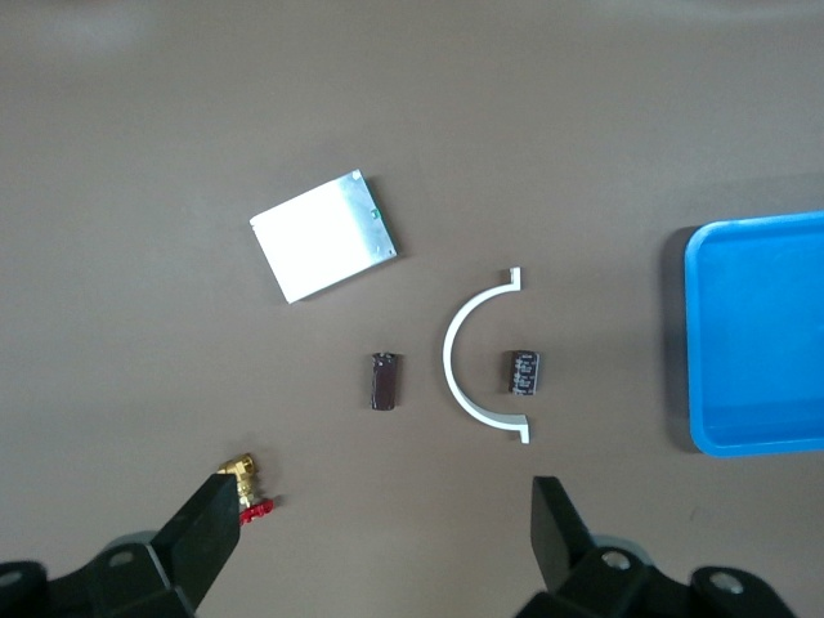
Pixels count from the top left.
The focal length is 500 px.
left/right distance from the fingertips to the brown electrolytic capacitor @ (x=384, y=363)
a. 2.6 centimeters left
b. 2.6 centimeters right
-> a
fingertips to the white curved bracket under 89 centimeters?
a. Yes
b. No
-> a
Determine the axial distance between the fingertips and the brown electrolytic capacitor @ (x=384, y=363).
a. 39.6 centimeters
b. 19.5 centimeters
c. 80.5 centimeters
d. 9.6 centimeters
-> a
